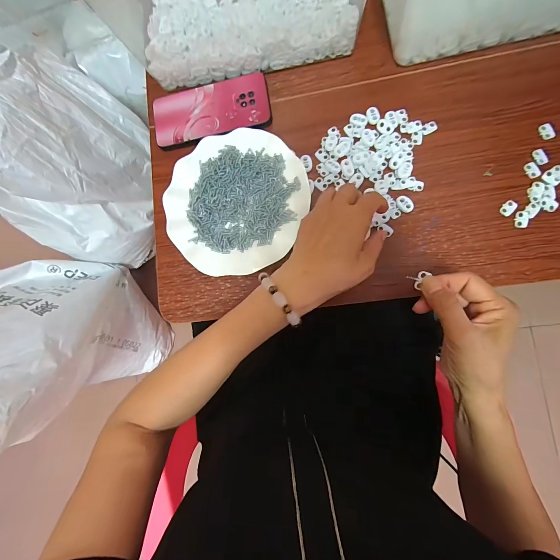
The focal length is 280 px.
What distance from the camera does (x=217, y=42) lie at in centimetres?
36.8

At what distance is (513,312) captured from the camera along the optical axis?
0.24 metres

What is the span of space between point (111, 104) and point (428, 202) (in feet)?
2.19

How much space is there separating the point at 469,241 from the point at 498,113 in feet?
0.54

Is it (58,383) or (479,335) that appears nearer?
(479,335)

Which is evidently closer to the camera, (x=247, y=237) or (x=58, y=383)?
(x=247, y=237)

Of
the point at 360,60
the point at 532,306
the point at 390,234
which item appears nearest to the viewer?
the point at 390,234

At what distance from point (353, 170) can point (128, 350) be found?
0.73m

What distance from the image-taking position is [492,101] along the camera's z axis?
34.5 cm

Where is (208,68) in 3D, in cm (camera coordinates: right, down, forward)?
(-9.7, -28.7, 38.0)

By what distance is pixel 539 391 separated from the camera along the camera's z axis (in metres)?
0.77

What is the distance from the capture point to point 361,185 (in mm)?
358

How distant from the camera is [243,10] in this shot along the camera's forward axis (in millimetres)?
379

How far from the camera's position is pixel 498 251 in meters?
0.33

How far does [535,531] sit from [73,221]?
889 mm

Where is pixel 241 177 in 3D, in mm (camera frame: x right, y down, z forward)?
(-50, -134, 367)

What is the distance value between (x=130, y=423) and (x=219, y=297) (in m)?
0.17

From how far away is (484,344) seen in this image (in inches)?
9.46

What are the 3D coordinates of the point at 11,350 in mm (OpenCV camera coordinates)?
(-452, 118, 471)

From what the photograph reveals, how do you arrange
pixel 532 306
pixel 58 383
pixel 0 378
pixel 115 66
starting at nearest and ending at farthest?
1. pixel 0 378
2. pixel 58 383
3. pixel 115 66
4. pixel 532 306

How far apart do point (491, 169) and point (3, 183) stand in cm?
74.8

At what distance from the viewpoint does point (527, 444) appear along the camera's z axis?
31.34 inches

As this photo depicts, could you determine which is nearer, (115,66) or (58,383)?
(58,383)
